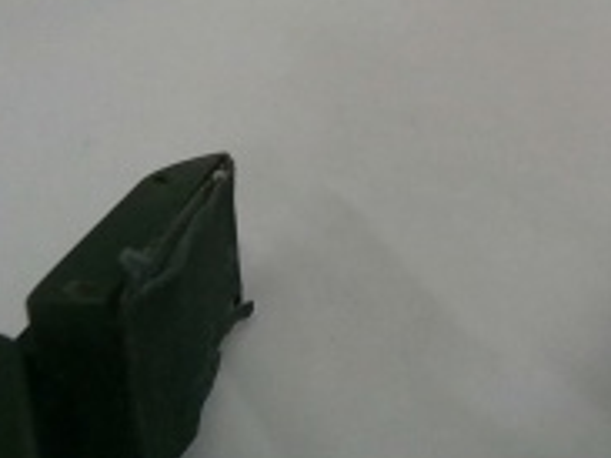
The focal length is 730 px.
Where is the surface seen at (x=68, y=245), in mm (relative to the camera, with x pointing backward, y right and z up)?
(-117, -35, -2)

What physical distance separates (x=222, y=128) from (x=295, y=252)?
0.026 meters

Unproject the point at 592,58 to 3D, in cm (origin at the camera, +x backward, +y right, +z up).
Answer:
(-11.6, 4.9, 2.9)

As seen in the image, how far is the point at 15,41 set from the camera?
0.136 meters

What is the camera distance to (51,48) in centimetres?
13.4

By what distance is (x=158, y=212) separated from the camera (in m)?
0.078

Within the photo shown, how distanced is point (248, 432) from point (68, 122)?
0.199 ft

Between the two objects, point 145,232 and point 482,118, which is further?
point 482,118

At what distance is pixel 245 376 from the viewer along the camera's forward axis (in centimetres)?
10.4

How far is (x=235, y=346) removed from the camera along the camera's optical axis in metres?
0.106

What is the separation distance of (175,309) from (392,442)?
0.039 metres

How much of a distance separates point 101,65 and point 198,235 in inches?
2.55

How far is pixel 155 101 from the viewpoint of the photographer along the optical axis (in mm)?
126

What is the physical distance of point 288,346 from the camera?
0.105 meters

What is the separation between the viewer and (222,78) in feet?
0.412

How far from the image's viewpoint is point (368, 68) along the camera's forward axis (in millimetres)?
122

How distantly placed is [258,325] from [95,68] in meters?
0.056

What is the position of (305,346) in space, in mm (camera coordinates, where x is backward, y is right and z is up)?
(-104, 0, -16)

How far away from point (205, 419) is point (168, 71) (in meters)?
0.059

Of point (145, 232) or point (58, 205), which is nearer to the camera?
point (145, 232)

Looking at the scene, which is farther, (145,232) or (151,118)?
(151,118)
